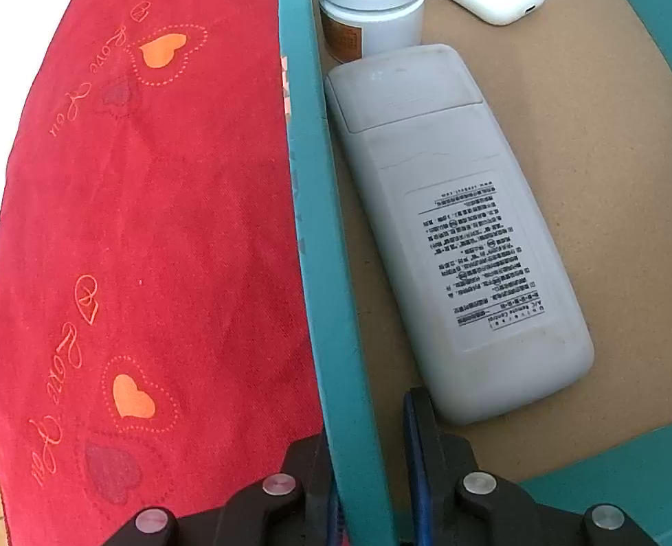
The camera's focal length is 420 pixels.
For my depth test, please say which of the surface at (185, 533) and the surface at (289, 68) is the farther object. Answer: surface at (289, 68)
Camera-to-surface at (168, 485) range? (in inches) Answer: 5.4
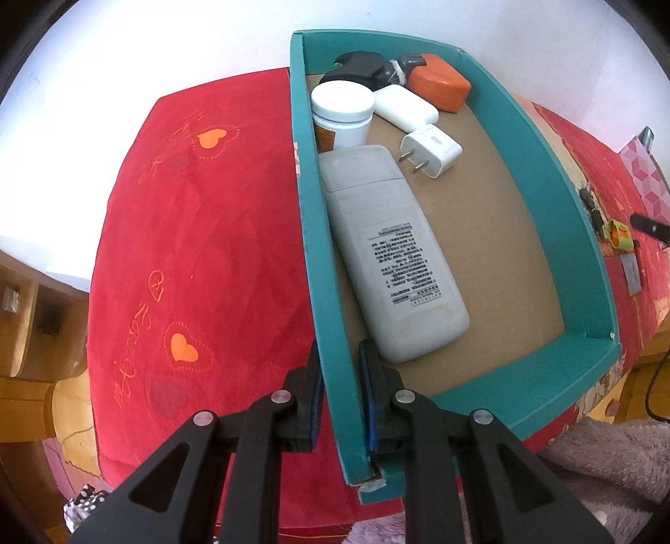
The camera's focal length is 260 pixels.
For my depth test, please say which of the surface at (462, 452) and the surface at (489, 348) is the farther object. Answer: surface at (489, 348)
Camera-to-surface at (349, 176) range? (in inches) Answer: 6.0
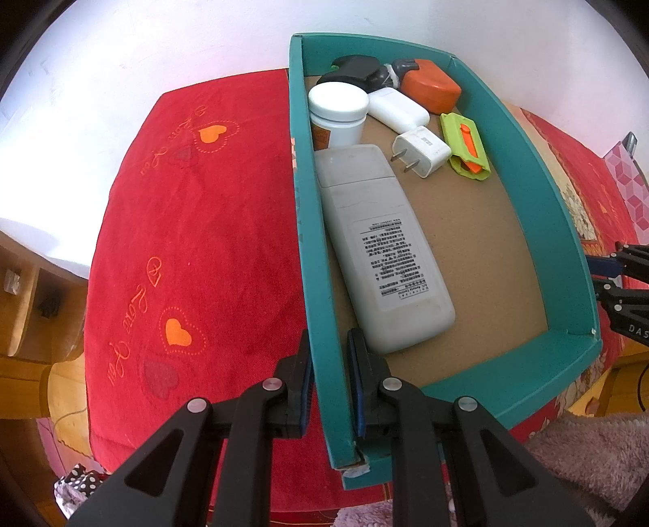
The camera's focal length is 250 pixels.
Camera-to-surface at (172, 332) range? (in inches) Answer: 5.7
